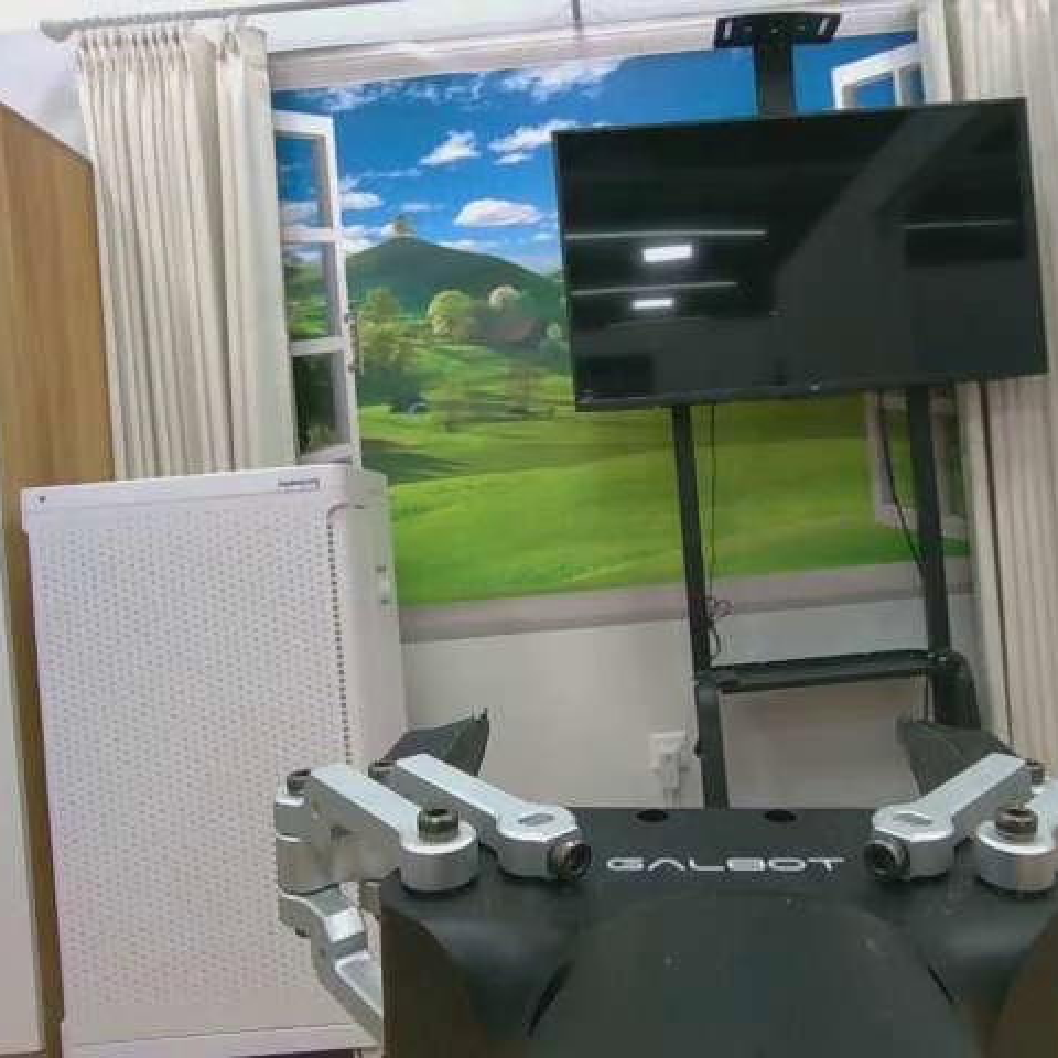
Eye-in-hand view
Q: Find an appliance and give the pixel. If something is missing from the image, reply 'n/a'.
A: (203, 748)
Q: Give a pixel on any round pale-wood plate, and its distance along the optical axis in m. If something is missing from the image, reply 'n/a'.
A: n/a
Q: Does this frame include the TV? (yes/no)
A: Yes.
